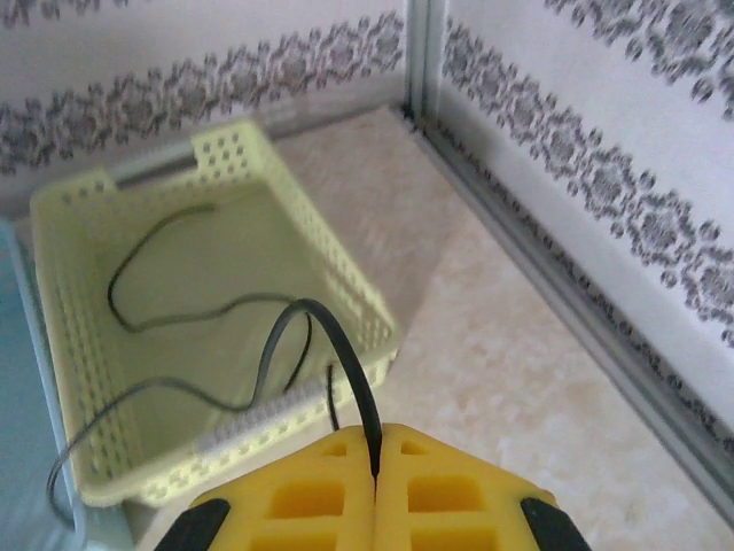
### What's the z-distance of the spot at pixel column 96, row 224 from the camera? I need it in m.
0.432 meters

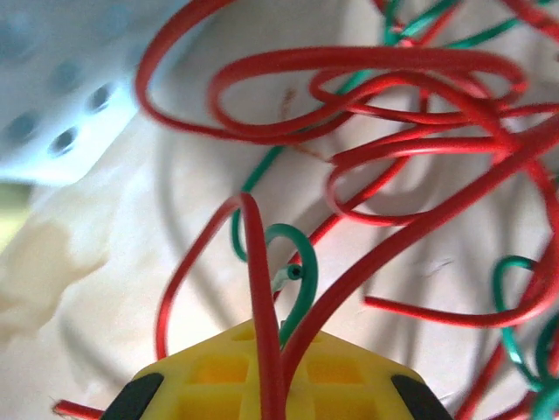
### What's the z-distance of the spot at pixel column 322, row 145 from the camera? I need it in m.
0.110 meters

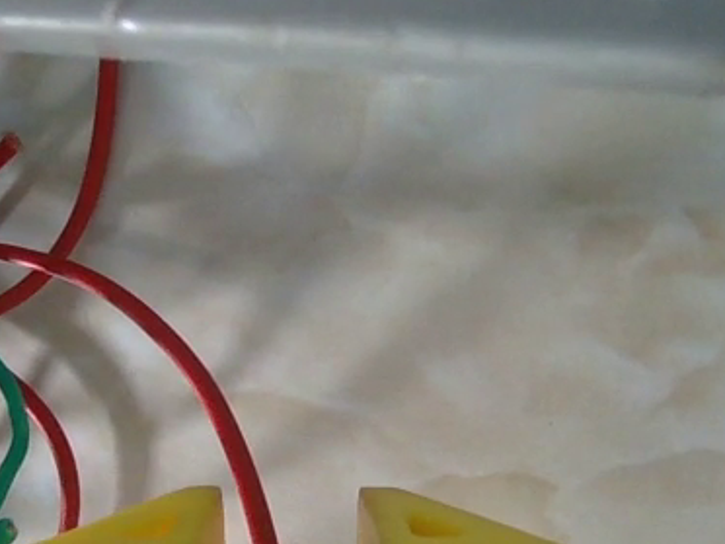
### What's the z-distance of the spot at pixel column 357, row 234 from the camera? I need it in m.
0.119 meters

